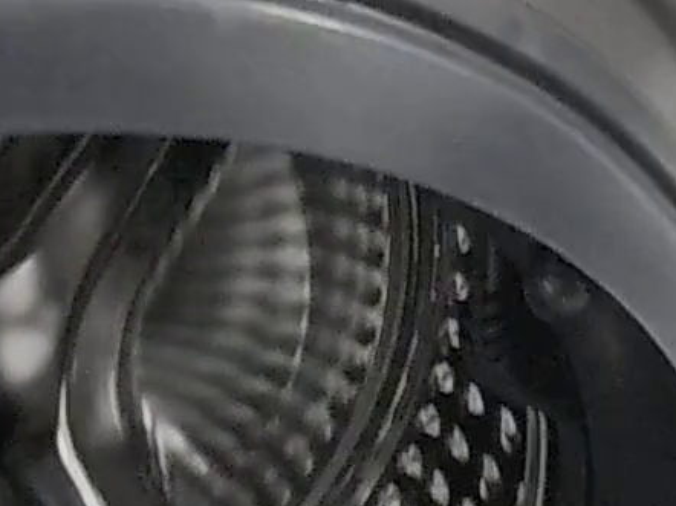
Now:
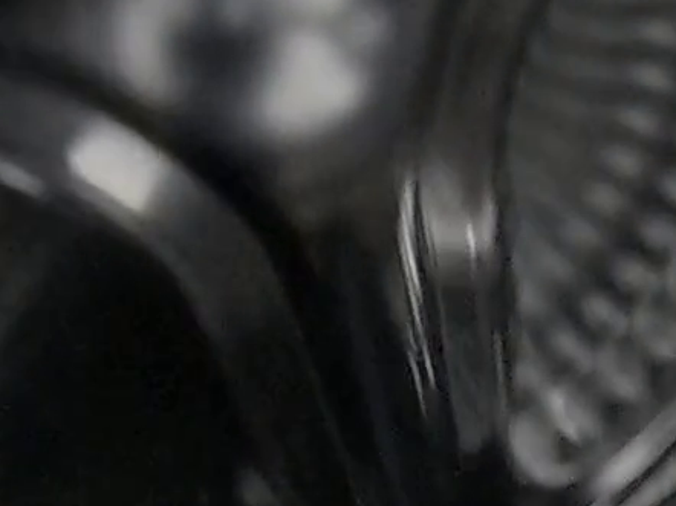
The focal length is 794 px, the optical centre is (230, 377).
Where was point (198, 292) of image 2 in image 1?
out of view
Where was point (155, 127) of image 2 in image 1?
out of view
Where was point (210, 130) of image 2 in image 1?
out of view
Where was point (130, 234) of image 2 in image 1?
out of view
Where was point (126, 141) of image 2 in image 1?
out of view
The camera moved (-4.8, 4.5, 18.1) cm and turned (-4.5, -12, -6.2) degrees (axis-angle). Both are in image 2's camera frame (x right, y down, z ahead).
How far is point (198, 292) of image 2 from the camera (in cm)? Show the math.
Match in image 1: out of view, so can't triangulate
Depth ≈ 24.1 cm
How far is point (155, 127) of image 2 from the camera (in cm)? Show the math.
Match in image 1: out of view, so can't triangulate
Depth ≈ 20.5 cm
